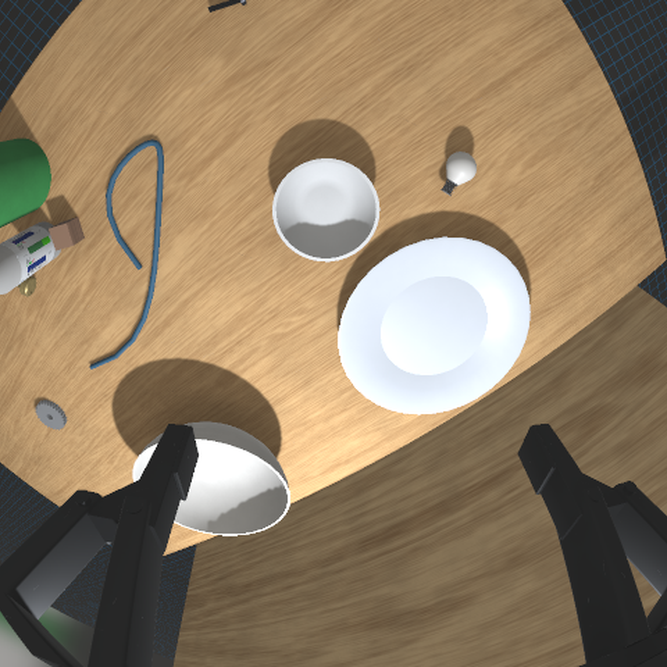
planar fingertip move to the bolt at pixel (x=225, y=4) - 0.089 m to the left / 0.196 m up
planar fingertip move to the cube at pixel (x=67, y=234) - 0.250 m to the left / 0.003 m up
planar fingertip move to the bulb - 0.105 m to the right / 0.057 m up
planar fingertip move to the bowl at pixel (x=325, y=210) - 0.006 m to the left / 0.011 m up
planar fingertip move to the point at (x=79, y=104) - 0.232 m to the left / 0.125 m up
